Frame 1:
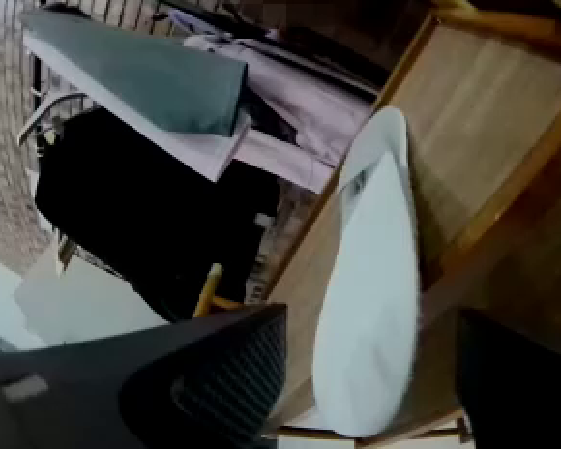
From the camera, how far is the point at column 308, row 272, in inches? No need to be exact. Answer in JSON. {"answer_in": 17}
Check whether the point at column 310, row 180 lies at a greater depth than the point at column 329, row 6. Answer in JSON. {"answer": true}
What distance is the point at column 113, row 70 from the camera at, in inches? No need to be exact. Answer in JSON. {"answer_in": 16}
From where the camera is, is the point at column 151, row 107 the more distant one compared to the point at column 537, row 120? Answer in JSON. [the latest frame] {"answer": true}
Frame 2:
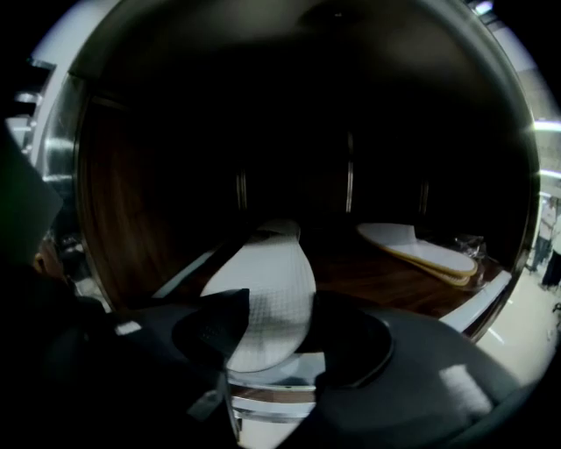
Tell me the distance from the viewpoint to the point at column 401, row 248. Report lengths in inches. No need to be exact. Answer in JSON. {"answer_in": 7}
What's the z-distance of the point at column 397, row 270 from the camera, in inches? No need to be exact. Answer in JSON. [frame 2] {"answer_in": 7}
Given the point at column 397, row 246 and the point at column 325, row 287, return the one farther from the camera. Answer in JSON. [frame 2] {"answer": "point at column 397, row 246"}
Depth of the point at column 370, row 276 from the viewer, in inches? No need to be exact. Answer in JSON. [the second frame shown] {"answer_in": 6}
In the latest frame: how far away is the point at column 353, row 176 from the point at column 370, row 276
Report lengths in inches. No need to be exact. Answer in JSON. {"answer_in": 13}
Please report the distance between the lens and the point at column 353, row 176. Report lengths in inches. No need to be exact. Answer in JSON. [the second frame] {"answer_in": 15}
